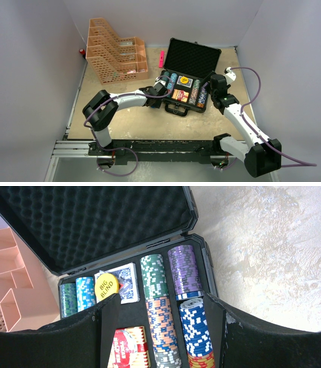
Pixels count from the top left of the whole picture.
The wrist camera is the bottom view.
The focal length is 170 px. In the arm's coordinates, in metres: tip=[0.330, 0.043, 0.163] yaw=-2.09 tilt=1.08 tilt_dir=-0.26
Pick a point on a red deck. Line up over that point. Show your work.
Red deck: pixel (126, 349)
Where the gripper would land: (189, 297)
Gap right in the picture ≈ -0.107 m
Gap up in the picture ≈ -0.082 m
Picture right, in the arm's axes = (cos(yaw), sin(yaw)) = (cos(-2.09), sin(-2.09)) = (-0.496, -0.868)
Picture up, in the arm's axes = (-sin(yaw), cos(yaw)) = (0.868, -0.496)
Move = gap right × picture right + gap up × picture up = -0.107 × (-0.496, -0.868) + (-0.082) × (0.868, -0.496) = (-0.018, 0.134) m
Goal = tip + move = (0.330, 0.043) + (-0.018, 0.134) = (0.312, 0.177) m
Distance to move = √((-0.018)² + 0.134²) = 0.135 m
Already lined up (within 0.02 m)? 0.135 ≥ 0.02, so no
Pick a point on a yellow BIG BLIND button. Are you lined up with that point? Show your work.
Yellow BIG BLIND button: pixel (105, 285)
Where the gripper would land: (189, 297)
Gap right in the picture ≈ -0.143 m
Gap up in the picture ≈ 0.022 m
Picture right, in the arm's axes = (cos(yaw), sin(yaw)) = (cos(-2.09), sin(-2.09)) = (-0.496, -0.868)
Picture up, in the arm's axes = (-sin(yaw), cos(yaw)) = (0.868, -0.496)
Move = gap right × picture right + gap up × picture up = -0.143 × (-0.496, -0.868) + 0.022 × (0.868, -0.496) = (0.090, 0.113) m
Goal = tip + move = (0.330, 0.043) + (0.090, 0.113) = (0.420, 0.156) m
Distance to move = √(0.090² + 0.113²) = 0.144 m
Lined up (within 0.02 m)? 0.144 ≥ 0.02, so no
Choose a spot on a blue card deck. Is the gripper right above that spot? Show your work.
Blue card deck: pixel (129, 281)
Where the gripper would land: (189, 297)
Gap right in the picture ≈ -0.106 m
Gap up in the picture ≈ 0.030 m
Picture right, in the arm's axes = (cos(yaw), sin(yaw)) = (cos(-2.09), sin(-2.09)) = (-0.496, -0.868)
Picture up, in the arm's axes = (-sin(yaw), cos(yaw)) = (0.868, -0.496)
Move = gap right × picture right + gap up × picture up = -0.106 × (-0.496, -0.868) + 0.030 × (0.868, -0.496) = (0.079, 0.077) m
Goal = tip + move = (0.330, 0.043) + (0.079, 0.077) = (0.409, 0.120) m
Distance to move = √(0.079² + 0.077²) = 0.110 m
Lined up (within 0.02 m)? 0.110 ≥ 0.02, so no
